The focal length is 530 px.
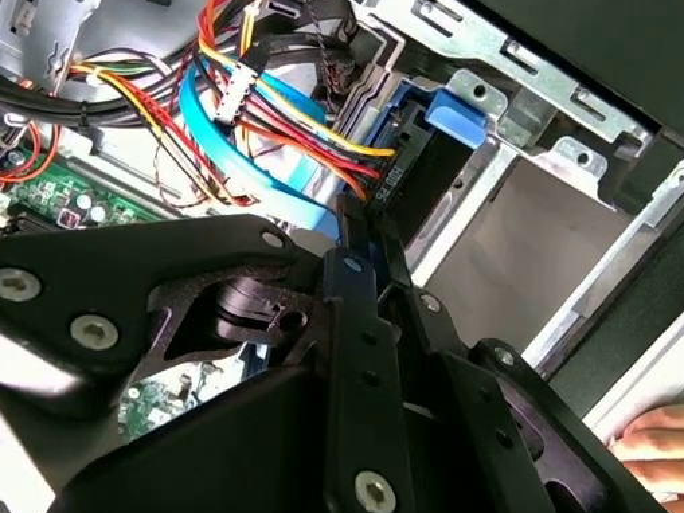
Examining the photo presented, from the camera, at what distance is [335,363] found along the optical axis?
86 mm

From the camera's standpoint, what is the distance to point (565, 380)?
162mm

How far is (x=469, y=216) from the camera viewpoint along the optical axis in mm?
163

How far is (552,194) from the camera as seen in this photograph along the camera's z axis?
237mm

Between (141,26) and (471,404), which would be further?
(141,26)

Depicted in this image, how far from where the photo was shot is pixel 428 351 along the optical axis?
0.11 m

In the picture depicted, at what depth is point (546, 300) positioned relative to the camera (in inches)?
8.07

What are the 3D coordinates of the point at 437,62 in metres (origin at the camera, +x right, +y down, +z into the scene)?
(0.027, -0.056, 0.156)

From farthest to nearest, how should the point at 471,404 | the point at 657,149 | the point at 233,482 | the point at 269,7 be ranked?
1. the point at 269,7
2. the point at 657,149
3. the point at 471,404
4. the point at 233,482

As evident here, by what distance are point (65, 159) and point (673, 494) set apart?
443 millimetres

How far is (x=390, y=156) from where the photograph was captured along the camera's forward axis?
151mm

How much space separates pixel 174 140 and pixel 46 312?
0.17 m

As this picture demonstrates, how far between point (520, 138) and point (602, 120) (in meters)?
0.02

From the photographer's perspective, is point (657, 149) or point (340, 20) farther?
point (340, 20)

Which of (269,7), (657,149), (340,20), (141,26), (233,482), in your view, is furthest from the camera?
(141,26)

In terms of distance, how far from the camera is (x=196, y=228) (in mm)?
101

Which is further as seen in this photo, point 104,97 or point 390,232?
point 104,97

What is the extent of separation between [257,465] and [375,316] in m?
0.04

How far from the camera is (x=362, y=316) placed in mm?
101

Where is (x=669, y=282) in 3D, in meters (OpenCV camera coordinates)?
(0.092, 0.007, 0.151)

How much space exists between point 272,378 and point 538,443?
0.188 feet

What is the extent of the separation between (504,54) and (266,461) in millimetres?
111

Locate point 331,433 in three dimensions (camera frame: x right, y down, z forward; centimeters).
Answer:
(-0.1, 2.4, 7.1)
